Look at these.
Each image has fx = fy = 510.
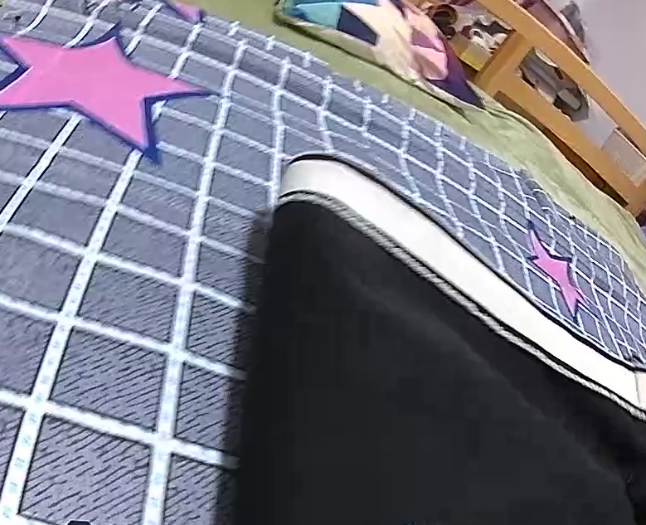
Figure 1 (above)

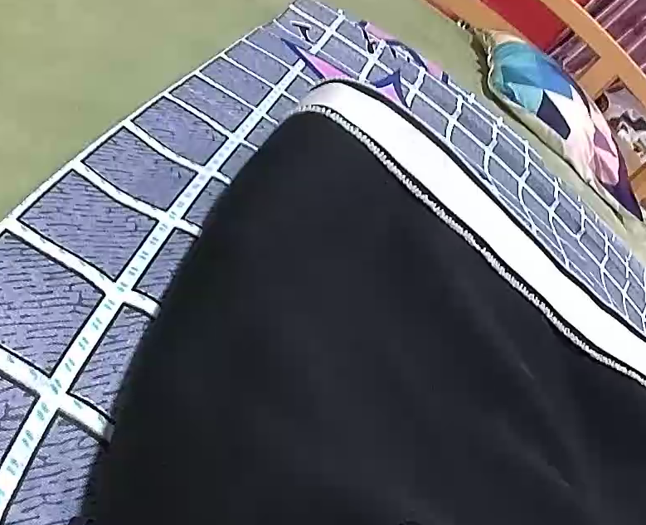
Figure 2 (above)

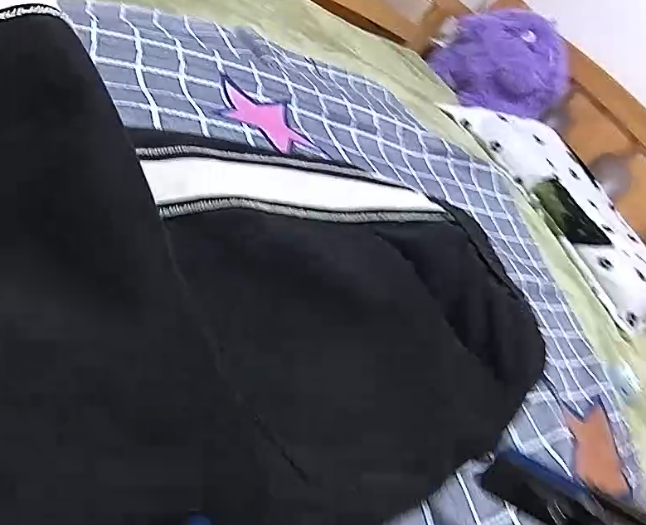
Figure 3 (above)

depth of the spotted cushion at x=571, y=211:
38.0 inches
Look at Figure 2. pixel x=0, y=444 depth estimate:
3.5 inches
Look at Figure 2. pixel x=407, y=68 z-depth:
17.2 inches
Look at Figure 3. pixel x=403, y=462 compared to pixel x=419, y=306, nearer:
pixel x=403, y=462
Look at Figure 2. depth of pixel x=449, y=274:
8.0 inches
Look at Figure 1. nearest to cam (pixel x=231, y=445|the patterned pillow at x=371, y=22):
pixel x=231, y=445
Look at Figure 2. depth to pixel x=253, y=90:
10.9 inches
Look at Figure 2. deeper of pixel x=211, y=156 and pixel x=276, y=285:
pixel x=211, y=156
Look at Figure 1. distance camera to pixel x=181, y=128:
12.2 inches
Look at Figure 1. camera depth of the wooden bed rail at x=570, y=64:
43.0 inches
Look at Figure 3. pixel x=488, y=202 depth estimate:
26.8 inches
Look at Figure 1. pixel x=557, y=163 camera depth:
44.0 inches
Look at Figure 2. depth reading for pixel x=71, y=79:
8.0 inches
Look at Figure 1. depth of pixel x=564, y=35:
77.7 inches
